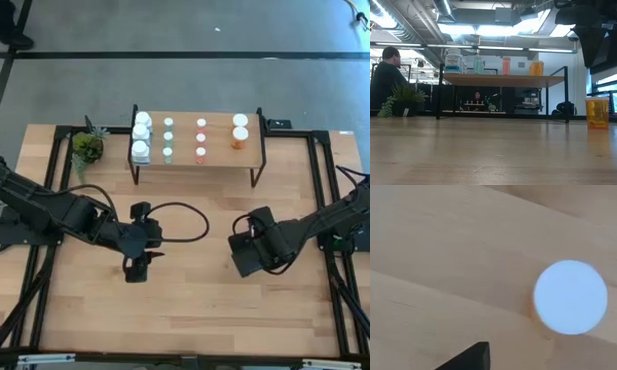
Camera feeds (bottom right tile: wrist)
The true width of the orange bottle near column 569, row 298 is 4.5 centimeters.
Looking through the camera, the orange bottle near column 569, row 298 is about 17.3 centimeters away.
